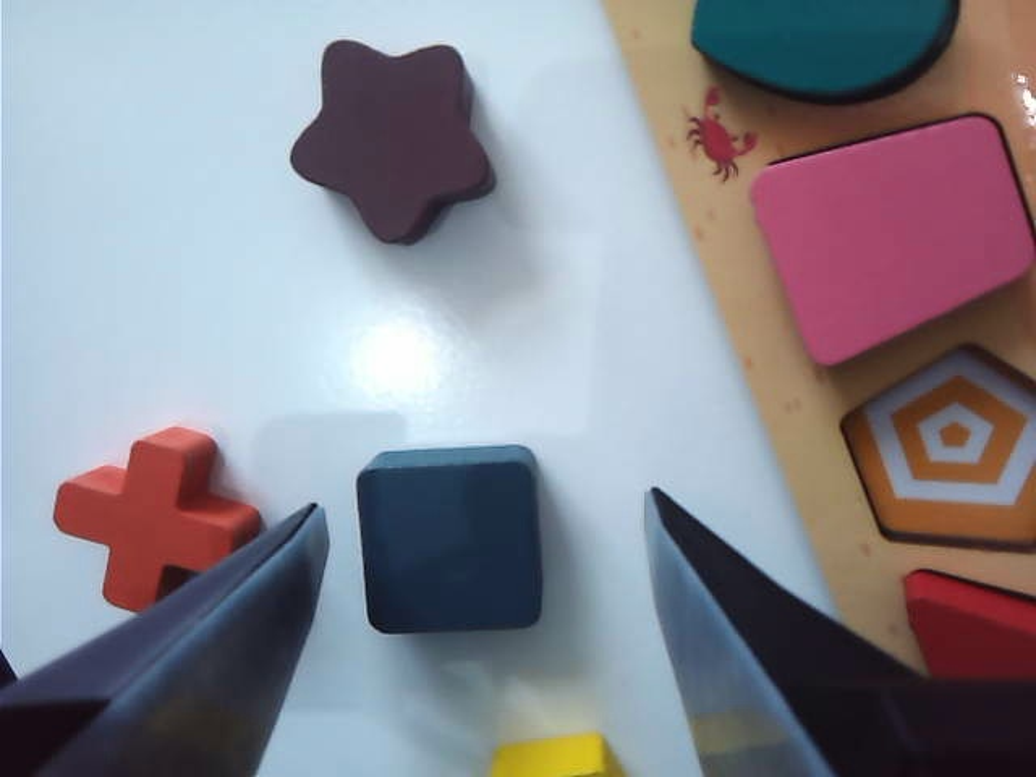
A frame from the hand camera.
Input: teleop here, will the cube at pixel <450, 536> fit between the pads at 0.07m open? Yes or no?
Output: yes
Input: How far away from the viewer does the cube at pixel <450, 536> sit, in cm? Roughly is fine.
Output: In this image, the depth of the cube at pixel <450, 536> is roughly 13cm.
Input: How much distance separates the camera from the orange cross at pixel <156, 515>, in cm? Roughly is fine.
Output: Seen from the camera, the orange cross at pixel <156, 515> lies at a depth of 14cm.
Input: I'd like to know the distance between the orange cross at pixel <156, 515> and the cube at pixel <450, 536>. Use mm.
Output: In the real scene, the orange cross at pixel <156, 515> and the cube at pixel <450, 536> are separated by 54mm, point to point.
